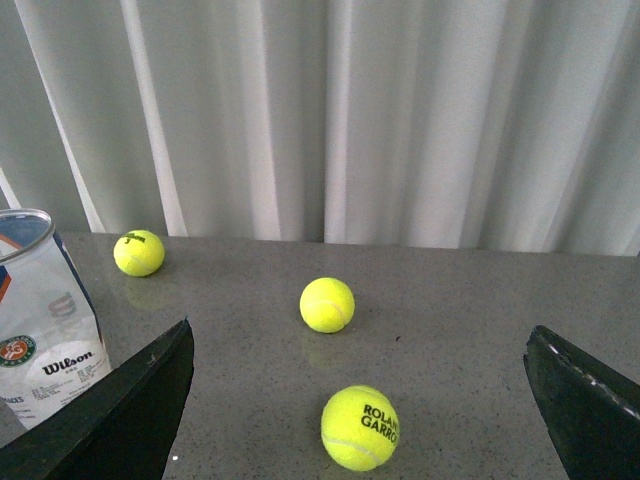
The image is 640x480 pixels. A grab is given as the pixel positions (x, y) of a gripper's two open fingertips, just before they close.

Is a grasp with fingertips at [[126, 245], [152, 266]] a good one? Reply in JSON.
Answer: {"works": true}

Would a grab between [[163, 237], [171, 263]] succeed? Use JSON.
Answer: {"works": false, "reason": "slips"}

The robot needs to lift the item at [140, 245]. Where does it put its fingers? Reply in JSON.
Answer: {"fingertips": [[110, 253], [168, 255]]}

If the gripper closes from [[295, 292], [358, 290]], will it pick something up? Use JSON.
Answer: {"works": false, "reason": "slips"}

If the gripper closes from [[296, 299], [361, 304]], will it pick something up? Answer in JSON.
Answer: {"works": true}

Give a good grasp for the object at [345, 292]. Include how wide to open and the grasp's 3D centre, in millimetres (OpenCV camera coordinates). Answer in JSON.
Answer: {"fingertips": [[298, 321], [354, 295]], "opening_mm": 86, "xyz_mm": [9, 78, 492]}

